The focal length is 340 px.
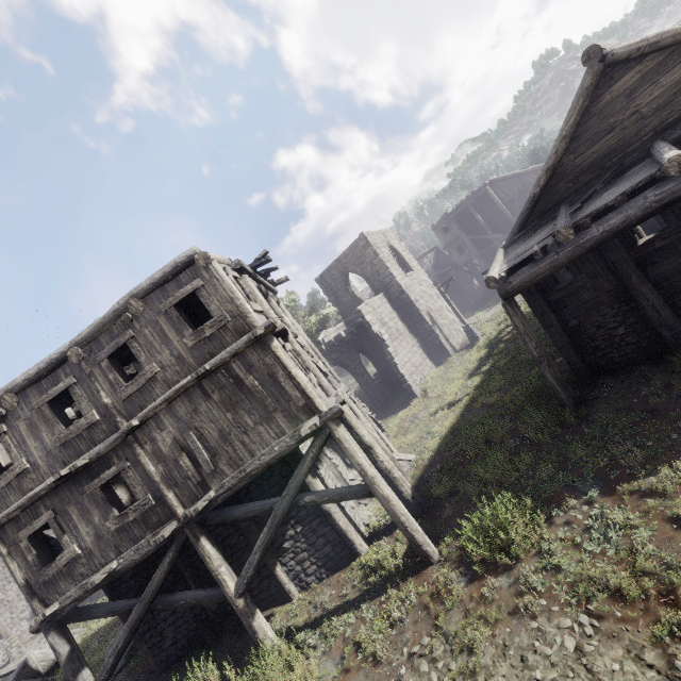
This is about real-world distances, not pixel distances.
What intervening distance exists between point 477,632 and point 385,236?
85.5 ft

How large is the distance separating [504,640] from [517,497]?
11.5 ft

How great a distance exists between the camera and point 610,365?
11148 millimetres

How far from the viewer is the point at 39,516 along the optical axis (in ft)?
30.2

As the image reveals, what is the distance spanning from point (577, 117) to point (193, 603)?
54.0ft

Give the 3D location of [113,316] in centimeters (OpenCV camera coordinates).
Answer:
(-620, -65, 930)

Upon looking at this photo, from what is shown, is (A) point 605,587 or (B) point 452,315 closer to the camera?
(A) point 605,587

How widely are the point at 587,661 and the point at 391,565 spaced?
16.5 ft

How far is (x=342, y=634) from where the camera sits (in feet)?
27.3

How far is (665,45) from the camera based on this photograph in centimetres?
777

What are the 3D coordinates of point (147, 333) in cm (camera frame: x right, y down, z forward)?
(-526, -19, 928)

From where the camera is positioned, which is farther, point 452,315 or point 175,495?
point 452,315

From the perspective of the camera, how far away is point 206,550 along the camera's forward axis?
349 inches

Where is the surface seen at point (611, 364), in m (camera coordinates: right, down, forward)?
(8.84, 0.78, 11.12)

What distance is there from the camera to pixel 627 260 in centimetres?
962

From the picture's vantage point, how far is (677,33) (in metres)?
7.58

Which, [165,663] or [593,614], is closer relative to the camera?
[593,614]

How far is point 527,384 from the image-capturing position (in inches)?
555

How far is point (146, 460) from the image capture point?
9.08m

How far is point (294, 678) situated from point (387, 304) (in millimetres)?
20728

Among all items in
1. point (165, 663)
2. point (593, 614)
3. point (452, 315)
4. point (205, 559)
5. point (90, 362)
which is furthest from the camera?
point (452, 315)

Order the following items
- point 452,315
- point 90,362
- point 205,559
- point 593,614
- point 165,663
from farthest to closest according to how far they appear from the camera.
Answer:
point 452,315
point 165,663
point 90,362
point 205,559
point 593,614

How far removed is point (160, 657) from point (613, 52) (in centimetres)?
2134
